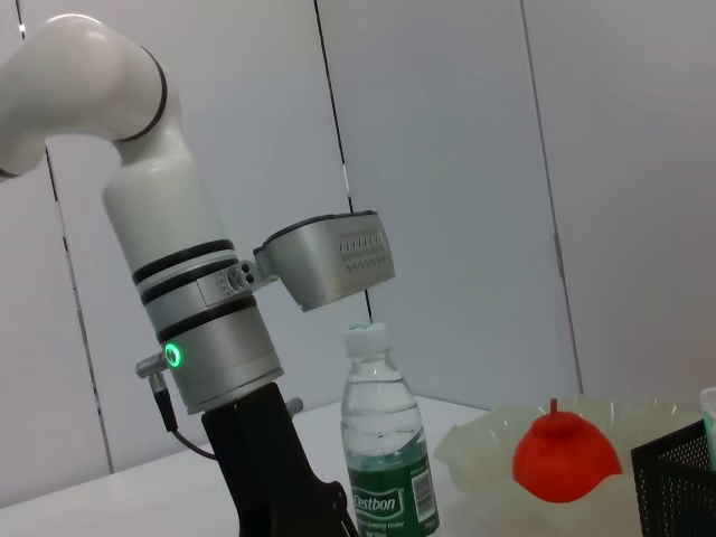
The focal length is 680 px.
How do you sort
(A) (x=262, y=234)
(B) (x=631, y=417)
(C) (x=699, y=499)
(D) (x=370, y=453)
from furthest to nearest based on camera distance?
(A) (x=262, y=234)
(B) (x=631, y=417)
(D) (x=370, y=453)
(C) (x=699, y=499)

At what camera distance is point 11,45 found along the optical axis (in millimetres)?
841

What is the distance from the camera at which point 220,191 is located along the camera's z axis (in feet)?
3.130

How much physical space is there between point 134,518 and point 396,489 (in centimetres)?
35.7

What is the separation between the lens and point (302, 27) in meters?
1.010

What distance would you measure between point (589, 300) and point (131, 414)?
0.599 meters

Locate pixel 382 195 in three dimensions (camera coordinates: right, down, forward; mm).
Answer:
(24, -108, 968)

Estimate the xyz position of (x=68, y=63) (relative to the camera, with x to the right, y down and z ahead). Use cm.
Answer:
(-15.7, -11.0, 36.1)

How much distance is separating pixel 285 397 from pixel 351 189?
0.328 metres

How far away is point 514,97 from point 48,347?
63.6 centimetres

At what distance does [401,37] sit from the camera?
0.863m

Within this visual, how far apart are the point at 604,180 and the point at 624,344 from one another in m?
0.158

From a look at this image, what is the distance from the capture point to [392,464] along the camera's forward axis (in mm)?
472

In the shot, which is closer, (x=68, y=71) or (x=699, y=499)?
(x=699, y=499)

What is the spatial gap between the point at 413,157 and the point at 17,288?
52.2cm

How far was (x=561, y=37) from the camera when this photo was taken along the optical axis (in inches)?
25.62

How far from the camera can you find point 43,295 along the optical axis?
2.812 feet

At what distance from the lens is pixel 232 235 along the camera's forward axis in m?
0.961

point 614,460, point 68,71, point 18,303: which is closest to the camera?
point 68,71

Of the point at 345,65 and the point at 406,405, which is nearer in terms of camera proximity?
the point at 406,405

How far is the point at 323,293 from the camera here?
390 millimetres

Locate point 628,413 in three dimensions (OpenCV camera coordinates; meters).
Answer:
(0.237, 0.129, 0.616)

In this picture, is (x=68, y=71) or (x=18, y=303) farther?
(x=18, y=303)
